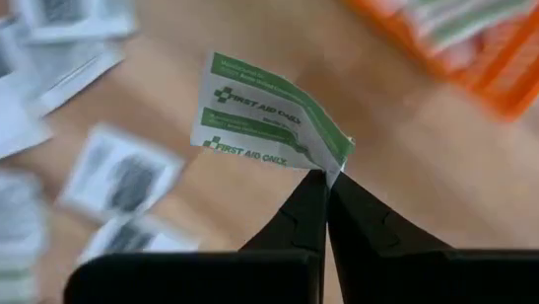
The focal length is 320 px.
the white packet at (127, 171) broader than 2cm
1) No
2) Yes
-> 2
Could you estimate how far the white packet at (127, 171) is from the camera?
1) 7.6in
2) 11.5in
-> 1
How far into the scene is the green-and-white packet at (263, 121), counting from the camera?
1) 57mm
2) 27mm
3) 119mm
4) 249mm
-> 3
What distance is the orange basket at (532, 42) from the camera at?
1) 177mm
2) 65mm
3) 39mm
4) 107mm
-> 1
